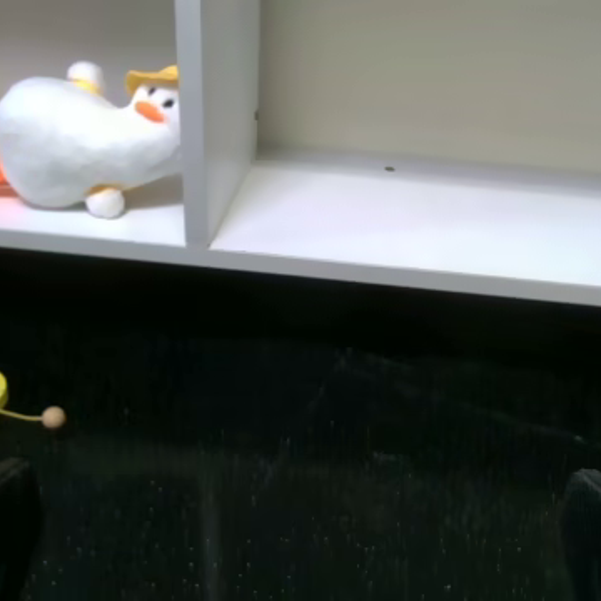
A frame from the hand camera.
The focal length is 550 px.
Figure out whether the white goose plush seen at 82,149 lies left or right of the hand. -> left
Does the TCP fall short of the white goose plush seen at 82,149 after 18 inches along its heading? True or false? -> false
